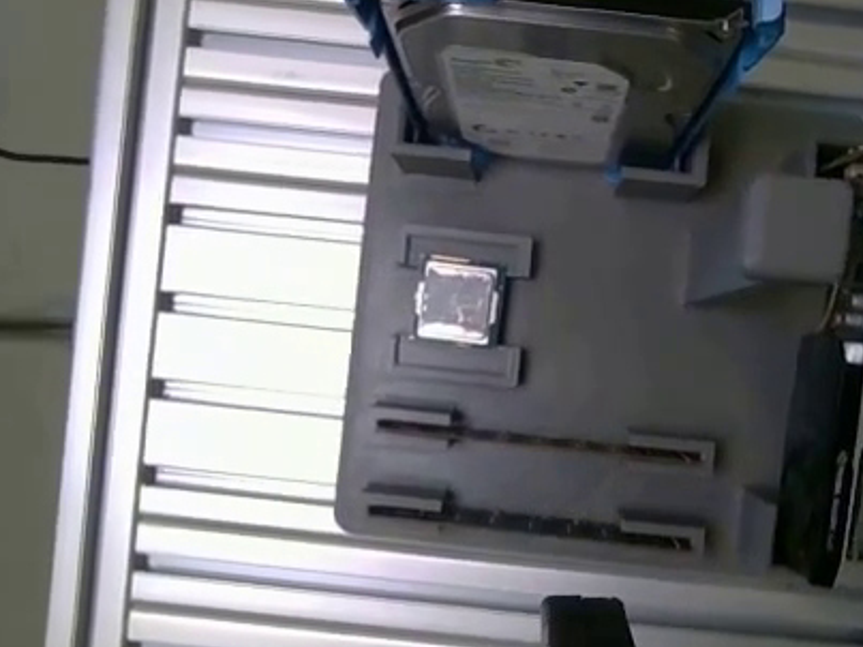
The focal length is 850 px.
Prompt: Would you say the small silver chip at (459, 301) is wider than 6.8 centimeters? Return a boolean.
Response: False

